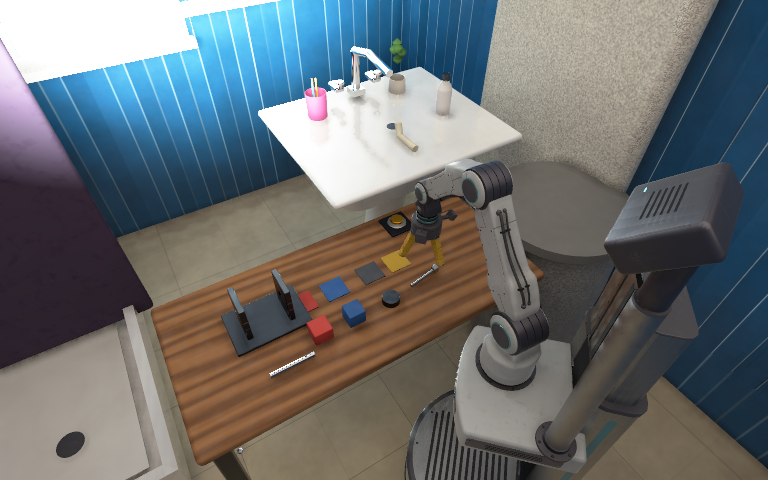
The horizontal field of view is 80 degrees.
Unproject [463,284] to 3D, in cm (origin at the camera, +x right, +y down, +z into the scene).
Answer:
(25.5, 14.3, 146.9)

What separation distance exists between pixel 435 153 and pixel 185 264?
1653 millimetres

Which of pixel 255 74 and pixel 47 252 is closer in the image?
pixel 47 252

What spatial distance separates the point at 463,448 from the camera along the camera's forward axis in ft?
5.391

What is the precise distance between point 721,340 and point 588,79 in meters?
1.148

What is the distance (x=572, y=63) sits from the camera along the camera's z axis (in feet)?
5.686

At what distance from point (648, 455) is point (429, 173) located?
57.65 inches

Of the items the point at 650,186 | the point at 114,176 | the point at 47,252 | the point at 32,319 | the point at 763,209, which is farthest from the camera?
the point at 114,176

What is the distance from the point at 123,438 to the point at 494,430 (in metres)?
1.501

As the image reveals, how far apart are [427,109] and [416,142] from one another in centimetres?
25.8

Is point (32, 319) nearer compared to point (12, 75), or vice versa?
point (12, 75)

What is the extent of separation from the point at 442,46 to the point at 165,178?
5.822 ft

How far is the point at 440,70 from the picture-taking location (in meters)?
2.707

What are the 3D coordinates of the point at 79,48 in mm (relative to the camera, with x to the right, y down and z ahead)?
(-1364, -858, 2050)

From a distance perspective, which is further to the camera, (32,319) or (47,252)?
(32,319)

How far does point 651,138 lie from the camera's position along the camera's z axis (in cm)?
166.2

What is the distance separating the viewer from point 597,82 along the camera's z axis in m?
1.672

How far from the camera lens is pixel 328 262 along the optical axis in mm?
1533

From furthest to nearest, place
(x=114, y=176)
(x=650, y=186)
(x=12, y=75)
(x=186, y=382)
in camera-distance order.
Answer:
1. (x=114, y=176)
2. (x=12, y=75)
3. (x=186, y=382)
4. (x=650, y=186)

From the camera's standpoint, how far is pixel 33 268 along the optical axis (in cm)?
177.6

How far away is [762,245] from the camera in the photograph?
1545 mm

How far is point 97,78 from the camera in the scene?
2.181m

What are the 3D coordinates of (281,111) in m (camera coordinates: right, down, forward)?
(-0.430, -0.539, 1.918)
